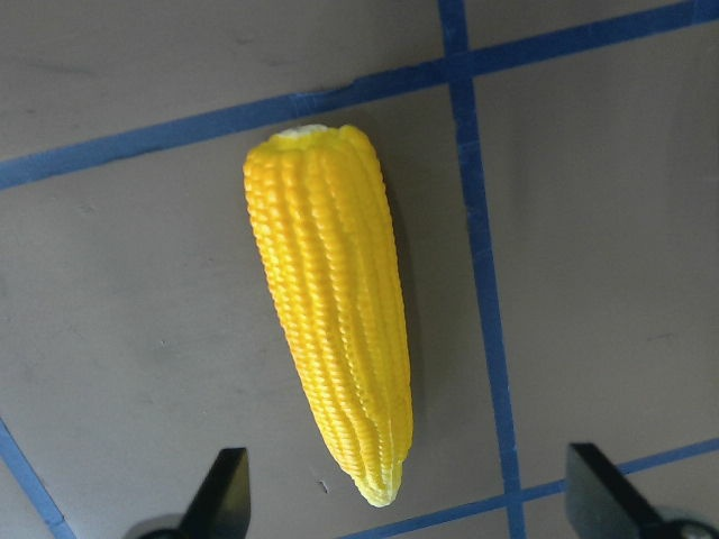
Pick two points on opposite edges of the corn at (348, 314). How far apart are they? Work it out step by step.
Real size ≈ 4.8 cm
Endpoints: (283, 328), (403, 304)
Size in pixels = sqrt((403 - 283)^2 + (328 - 304)^2) = 122 px
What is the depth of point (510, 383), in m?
0.268
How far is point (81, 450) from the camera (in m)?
0.253
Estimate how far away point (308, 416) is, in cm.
26.1
